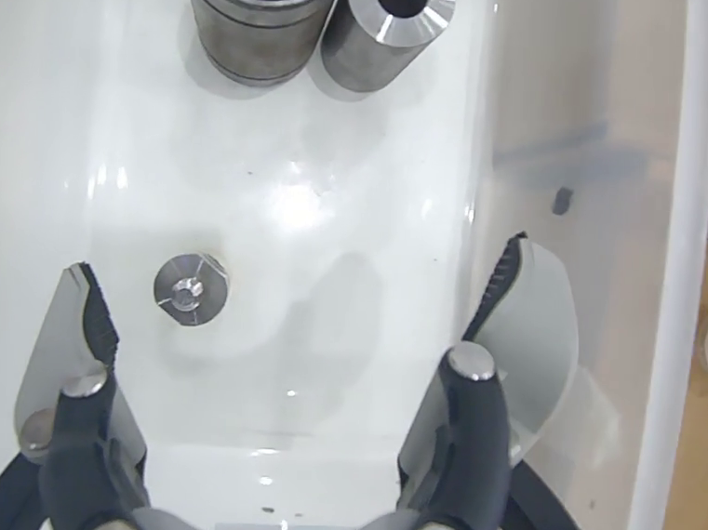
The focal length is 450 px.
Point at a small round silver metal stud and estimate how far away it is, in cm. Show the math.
Location: (192, 287)
Endpoints: (166, 262), (218, 313)
Size in the image = √((218 - 166)² + (313 - 262)²) = 73 px
Real size ≈ 2.4 cm
Depth = focal length × real size / size in the image = 450 × 2.4 / 73 = 14.8 cm
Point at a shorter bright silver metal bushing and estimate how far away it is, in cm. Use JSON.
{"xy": [389, 17], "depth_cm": 14.6}
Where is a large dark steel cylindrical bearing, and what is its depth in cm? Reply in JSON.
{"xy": [265, 2], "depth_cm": 12.4}
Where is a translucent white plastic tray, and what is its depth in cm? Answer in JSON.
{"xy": [684, 58], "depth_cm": 11.0}
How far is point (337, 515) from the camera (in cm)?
20.8
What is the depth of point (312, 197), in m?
0.20
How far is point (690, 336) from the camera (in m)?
0.11
